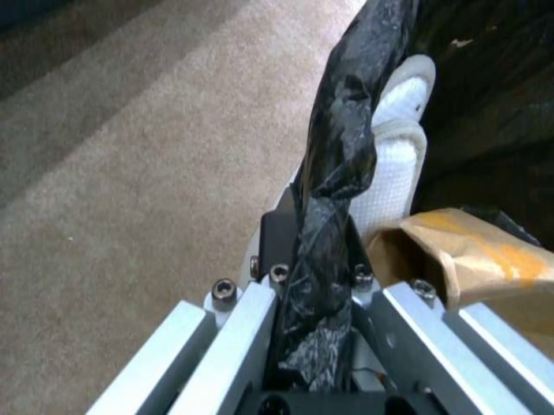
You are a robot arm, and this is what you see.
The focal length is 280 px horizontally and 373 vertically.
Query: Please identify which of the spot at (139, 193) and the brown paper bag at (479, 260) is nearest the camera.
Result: The brown paper bag at (479, 260) is closer to the camera.
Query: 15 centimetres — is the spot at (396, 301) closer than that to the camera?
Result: Yes.
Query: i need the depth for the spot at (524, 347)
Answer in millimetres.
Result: It's about 71 millimetres away.
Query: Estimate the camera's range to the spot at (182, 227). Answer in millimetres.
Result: 446 millimetres from the camera.
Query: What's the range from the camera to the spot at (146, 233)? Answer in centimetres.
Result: 42.5 centimetres, roughly.
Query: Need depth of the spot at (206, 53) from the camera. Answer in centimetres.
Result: Depth: 61.6 centimetres.
